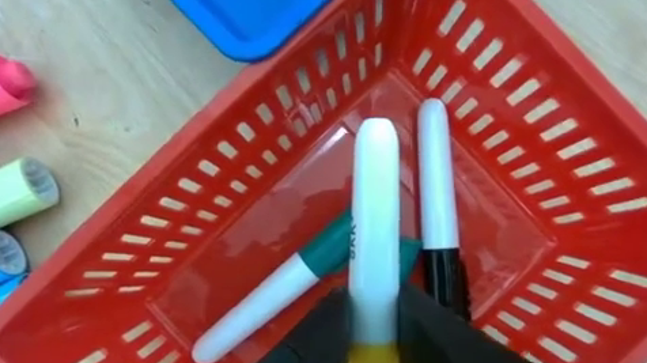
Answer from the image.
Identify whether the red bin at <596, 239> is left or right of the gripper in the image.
That's right.

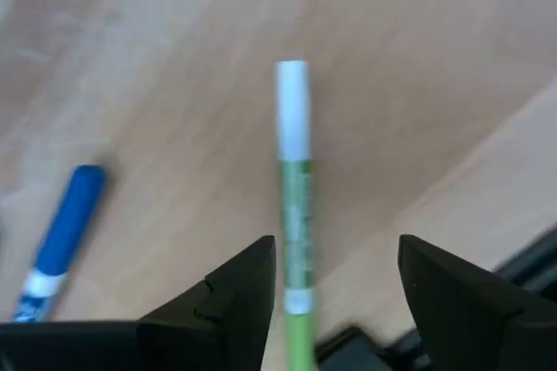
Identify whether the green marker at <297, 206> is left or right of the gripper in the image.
That's left.

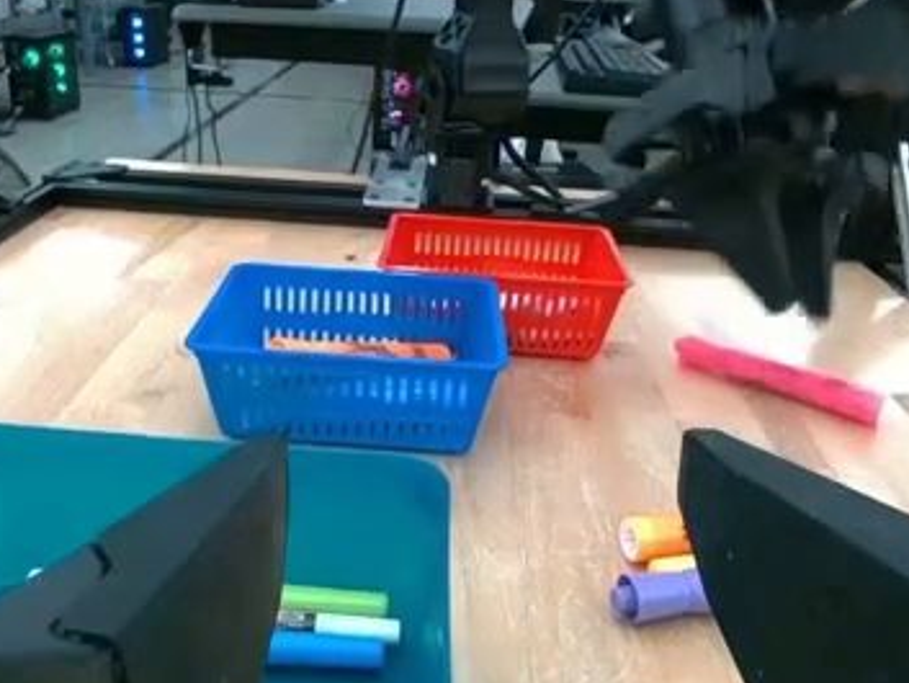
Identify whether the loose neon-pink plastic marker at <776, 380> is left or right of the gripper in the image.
That's right.

